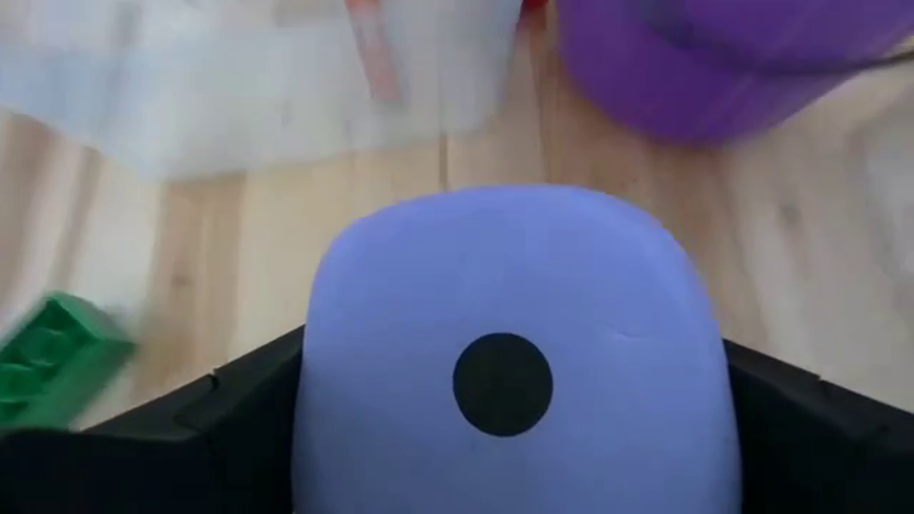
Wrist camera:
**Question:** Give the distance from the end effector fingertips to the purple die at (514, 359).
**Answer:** Around 34 millimeters.

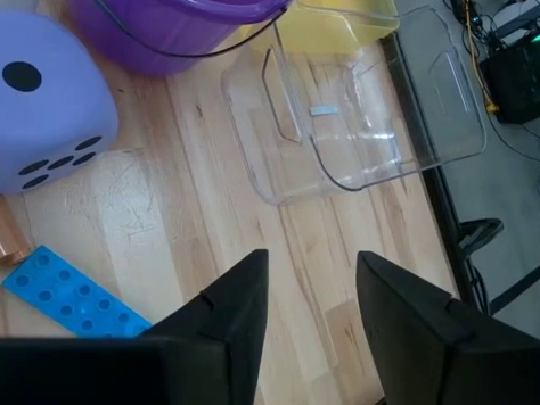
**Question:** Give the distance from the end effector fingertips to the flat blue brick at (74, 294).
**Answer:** Around 205 millimeters.

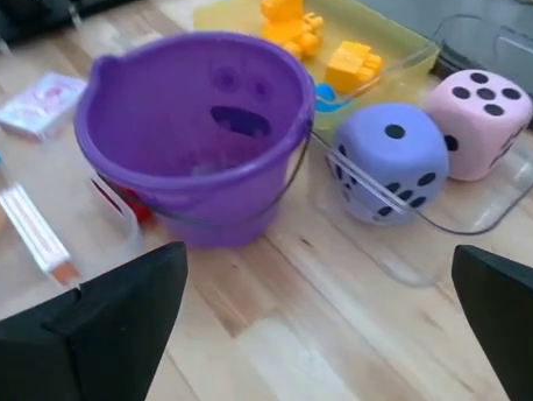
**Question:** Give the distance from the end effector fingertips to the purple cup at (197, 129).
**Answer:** Around 288 millimeters.

